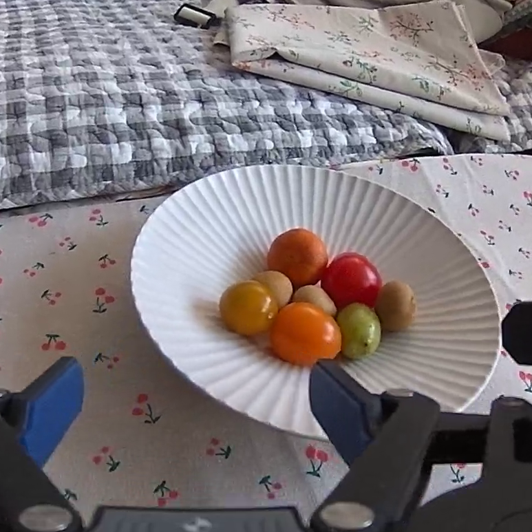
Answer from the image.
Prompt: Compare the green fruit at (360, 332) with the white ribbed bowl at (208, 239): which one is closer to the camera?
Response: The green fruit sits closer.

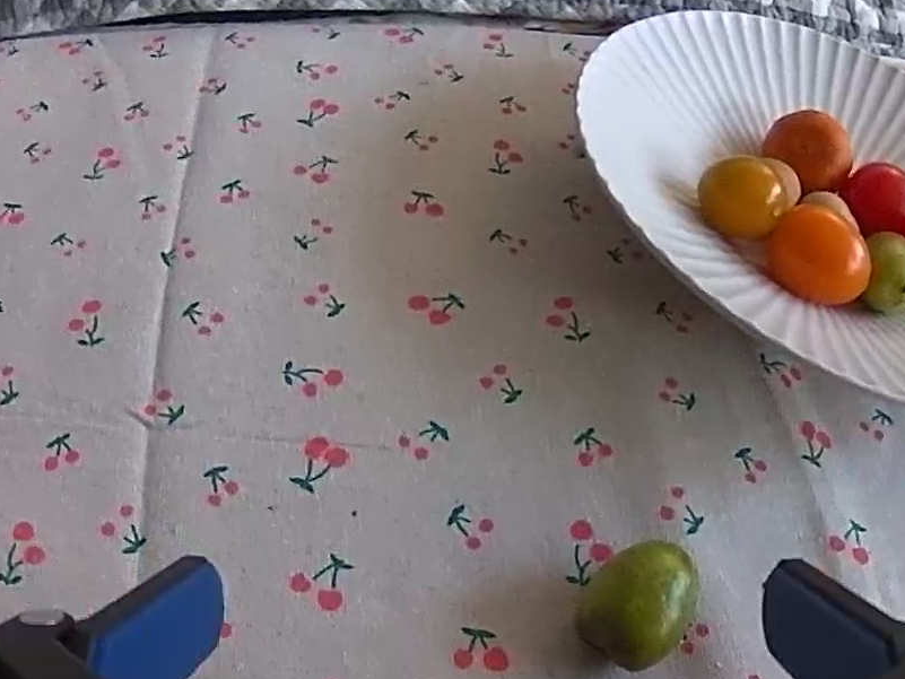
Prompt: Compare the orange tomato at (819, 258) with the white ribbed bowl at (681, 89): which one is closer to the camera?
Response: The orange tomato sits closer.

